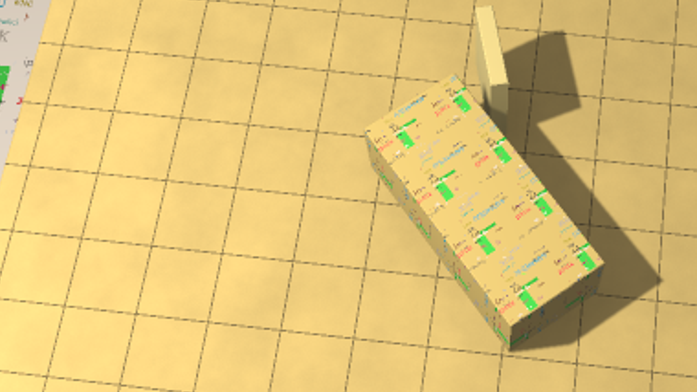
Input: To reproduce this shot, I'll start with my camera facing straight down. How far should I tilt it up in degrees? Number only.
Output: 25
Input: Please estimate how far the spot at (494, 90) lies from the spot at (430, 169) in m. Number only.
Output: 0.080
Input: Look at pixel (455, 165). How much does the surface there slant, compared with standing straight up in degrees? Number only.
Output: 90
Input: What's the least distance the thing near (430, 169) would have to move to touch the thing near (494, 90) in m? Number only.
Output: 0.011
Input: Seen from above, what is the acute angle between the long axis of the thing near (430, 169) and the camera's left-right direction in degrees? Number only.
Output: 57
